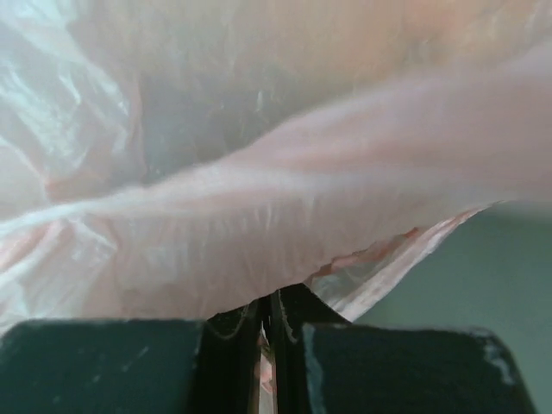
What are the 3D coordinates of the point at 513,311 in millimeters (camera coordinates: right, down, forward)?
(111, 48, 159)

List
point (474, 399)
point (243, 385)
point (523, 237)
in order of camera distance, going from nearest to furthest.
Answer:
1. point (474, 399)
2. point (243, 385)
3. point (523, 237)

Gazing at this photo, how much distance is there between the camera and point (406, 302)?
0.575ft

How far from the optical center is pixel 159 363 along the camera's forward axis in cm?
3.0

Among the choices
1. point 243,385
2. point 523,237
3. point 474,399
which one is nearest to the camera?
point 474,399

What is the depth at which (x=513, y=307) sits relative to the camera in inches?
6.26

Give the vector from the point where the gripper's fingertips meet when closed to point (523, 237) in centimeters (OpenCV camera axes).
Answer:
(11.8, -0.8, 0.7)

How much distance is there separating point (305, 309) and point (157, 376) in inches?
2.24

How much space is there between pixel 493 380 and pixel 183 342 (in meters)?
0.03

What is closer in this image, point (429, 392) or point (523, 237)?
point (429, 392)

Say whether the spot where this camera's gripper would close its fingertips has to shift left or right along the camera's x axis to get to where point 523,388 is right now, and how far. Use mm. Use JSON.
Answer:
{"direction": "right", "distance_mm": 26}

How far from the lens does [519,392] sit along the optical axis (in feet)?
0.10

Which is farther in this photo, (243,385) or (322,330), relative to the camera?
(243,385)

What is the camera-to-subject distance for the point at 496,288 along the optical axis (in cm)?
16.2

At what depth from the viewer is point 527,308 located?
0.514ft

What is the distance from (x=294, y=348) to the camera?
4.2 cm

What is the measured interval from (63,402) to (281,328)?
0.151 feet

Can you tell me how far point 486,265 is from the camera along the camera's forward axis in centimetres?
16.3

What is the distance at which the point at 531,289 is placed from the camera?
6.11 inches

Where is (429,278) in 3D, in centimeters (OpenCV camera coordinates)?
(7.7, 3.4, 17.2)

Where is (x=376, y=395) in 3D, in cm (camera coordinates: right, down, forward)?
(0.8, 1.6, 2.9)

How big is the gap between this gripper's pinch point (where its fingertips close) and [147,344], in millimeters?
118

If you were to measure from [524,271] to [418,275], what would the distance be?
0.05 m
